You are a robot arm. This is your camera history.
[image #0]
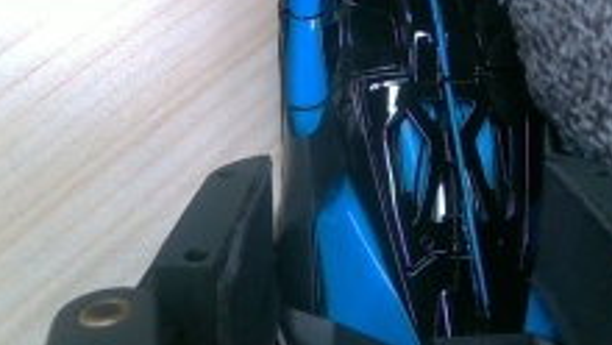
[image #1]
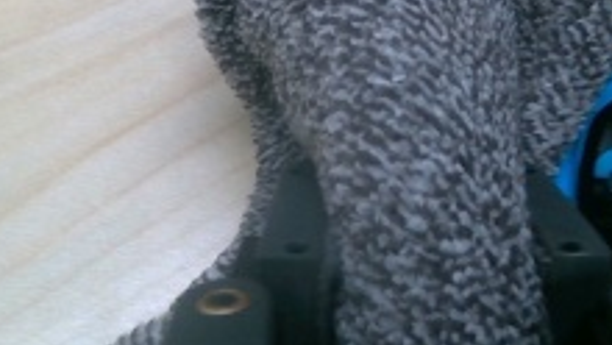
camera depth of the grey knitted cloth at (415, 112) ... 7.5 centimetres.
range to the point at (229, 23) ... 9.9 centimetres.
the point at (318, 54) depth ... 8.2 centimetres.
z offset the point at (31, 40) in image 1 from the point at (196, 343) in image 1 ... 7.4 centimetres.
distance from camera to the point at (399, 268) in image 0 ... 9.0 centimetres.
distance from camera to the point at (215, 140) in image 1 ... 13.2 centimetres.
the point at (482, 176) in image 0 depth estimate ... 9.6 centimetres.
